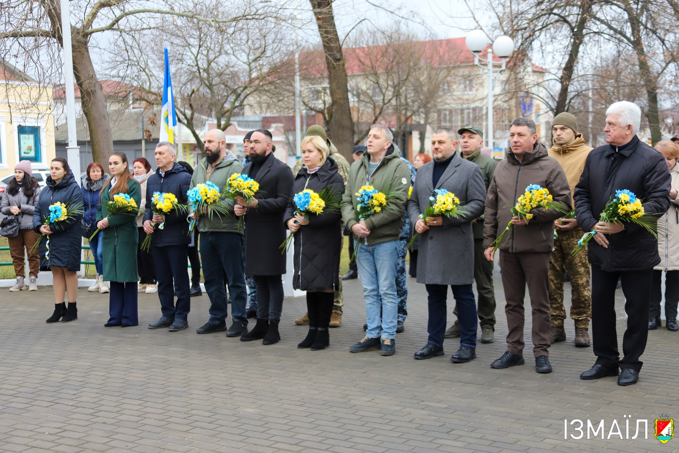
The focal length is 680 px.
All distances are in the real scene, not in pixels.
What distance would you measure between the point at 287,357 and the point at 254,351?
0.47 meters

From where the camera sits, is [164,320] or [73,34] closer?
[164,320]

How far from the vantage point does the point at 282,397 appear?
18.1 ft

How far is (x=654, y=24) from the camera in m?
15.9

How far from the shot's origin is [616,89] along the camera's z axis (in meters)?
18.4

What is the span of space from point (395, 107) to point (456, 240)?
41.0 m

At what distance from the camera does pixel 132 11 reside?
13875 millimetres

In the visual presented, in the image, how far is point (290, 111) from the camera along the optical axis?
3797cm

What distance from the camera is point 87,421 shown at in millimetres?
5008

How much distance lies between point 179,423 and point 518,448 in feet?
7.81

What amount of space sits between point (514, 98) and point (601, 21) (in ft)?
15.4

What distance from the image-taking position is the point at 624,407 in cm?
507

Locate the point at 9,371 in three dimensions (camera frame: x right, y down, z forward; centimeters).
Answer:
(-315, 138, 646)

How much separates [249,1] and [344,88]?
12.0ft

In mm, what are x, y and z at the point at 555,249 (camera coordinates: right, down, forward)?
(2259, 239, 7082)

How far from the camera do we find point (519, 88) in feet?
66.9

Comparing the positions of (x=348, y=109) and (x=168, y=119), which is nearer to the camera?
(x=168, y=119)

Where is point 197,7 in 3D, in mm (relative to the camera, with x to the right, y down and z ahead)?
(-2962, -4562, 14117)

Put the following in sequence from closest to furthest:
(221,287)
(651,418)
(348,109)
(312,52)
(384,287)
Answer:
(651,418), (384,287), (221,287), (348,109), (312,52)

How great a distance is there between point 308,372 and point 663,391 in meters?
3.01

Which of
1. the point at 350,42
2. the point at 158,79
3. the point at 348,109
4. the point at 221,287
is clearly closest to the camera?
the point at 221,287

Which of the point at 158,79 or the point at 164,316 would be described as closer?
the point at 164,316

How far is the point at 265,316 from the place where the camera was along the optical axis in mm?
7676
